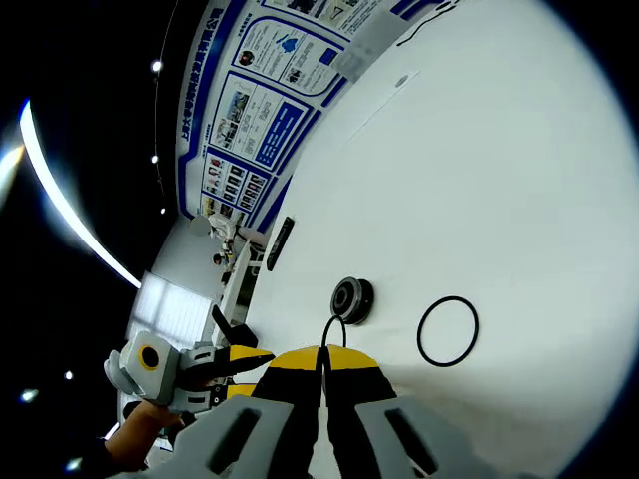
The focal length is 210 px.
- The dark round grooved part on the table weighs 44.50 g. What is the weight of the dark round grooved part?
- 44.50 g
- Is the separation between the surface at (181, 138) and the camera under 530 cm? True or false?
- true
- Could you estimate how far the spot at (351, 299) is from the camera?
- around 17.6 cm
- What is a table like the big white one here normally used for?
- Putting things on and working at
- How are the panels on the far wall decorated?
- They are white with blue borders and are covered in printed text and pictures.
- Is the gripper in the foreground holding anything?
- Yes, it is pinching a thin black loop that looks like a rubber ring.
